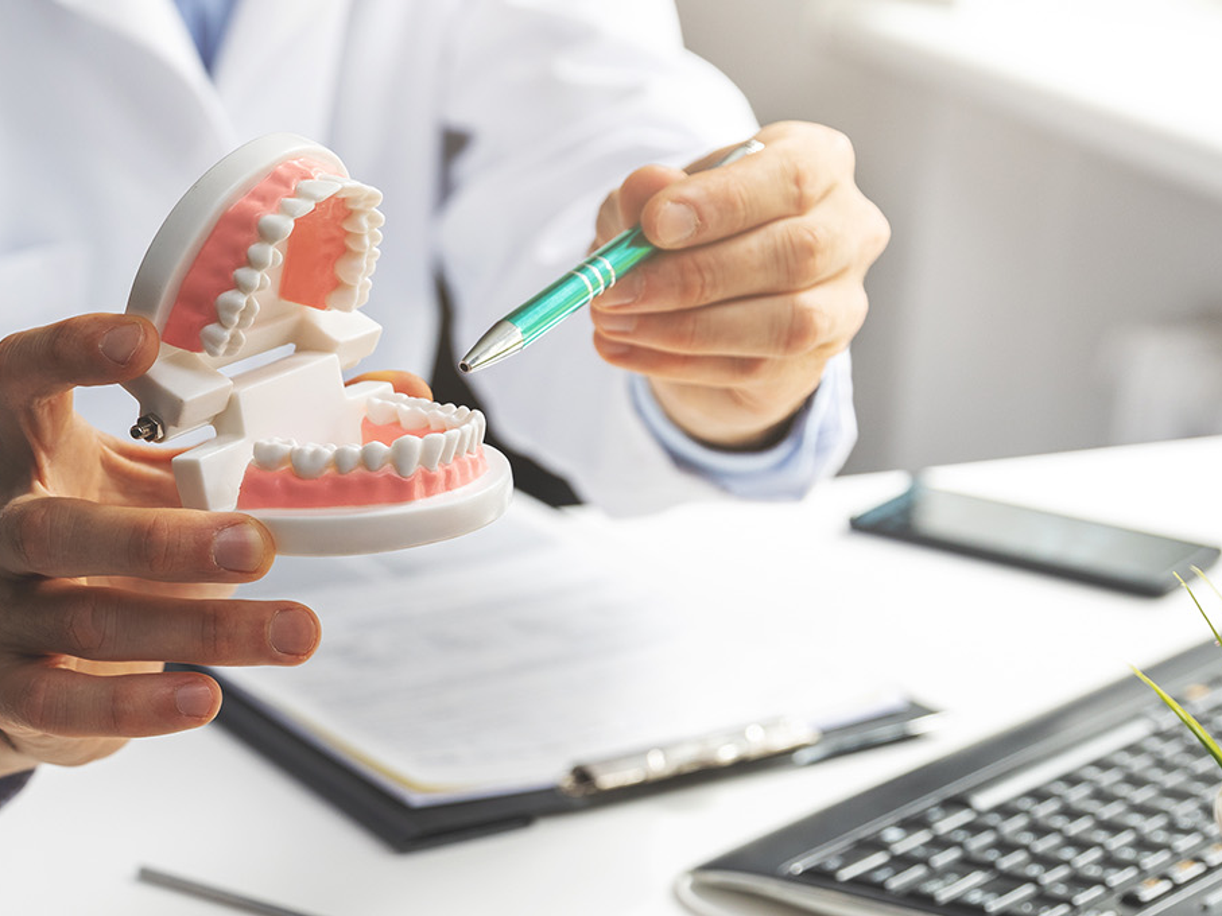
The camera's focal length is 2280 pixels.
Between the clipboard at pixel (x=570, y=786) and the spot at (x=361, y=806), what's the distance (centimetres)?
approximately 6 centimetres
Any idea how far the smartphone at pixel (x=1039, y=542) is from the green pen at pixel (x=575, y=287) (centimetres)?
approximately 38 centimetres
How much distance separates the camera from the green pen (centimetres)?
approximately 60 centimetres
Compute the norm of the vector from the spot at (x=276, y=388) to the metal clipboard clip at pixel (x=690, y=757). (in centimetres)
approximately 24 centimetres
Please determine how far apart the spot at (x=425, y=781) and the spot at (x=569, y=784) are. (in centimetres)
approximately 4 centimetres
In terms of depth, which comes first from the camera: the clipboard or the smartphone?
the clipboard
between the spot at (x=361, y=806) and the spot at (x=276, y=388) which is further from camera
the spot at (x=361, y=806)
